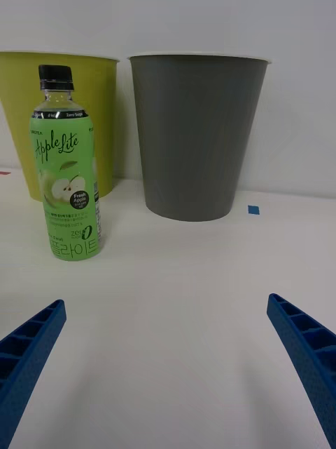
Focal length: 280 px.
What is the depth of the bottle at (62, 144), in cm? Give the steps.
Physical span ≈ 20.3 cm
Opposite edges: (56, 65), (72, 260)
Apparent span = √((72 − 56)² + (260 − 65)²) = 196 px
Distance from the camera = focal length × physical span ÷ apparent span = 280 × 20.3 ÷ 196 = 29.0 cm
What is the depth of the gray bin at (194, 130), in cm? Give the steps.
Physical span ≈ 22.6 cm
Opposite edges: (199, 55), (199, 220)
Apparent span = 220 − 55 = 165 px
Distance from the camera = focal length × physical span ÷ apparent span = 280 × 22.6 ÷ 165 = 38.4 cm
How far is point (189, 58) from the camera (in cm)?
31.7
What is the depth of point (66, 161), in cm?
27.5
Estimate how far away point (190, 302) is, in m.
0.28
